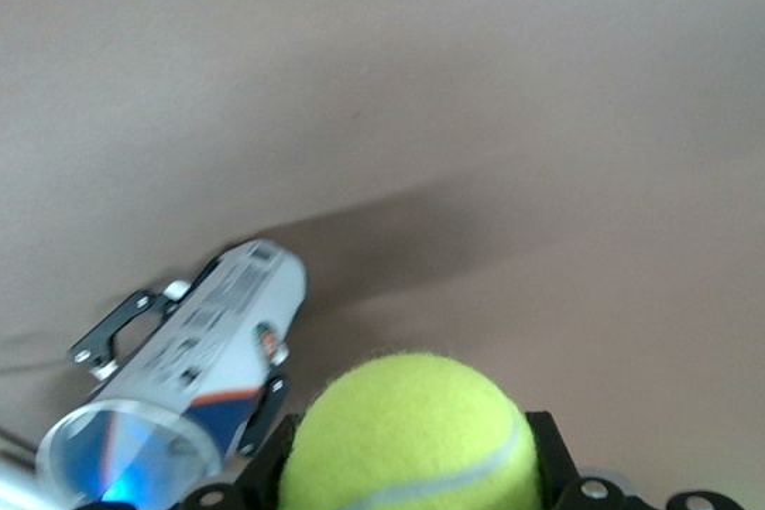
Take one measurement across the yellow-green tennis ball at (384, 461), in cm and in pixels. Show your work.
Physical span ≈ 5.6 cm
Opposite edges: (288, 461), (537, 461)
Span in pixels = 537 - 288 = 249 px
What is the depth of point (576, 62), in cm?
36.5
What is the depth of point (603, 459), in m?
0.509
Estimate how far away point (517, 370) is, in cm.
46.8
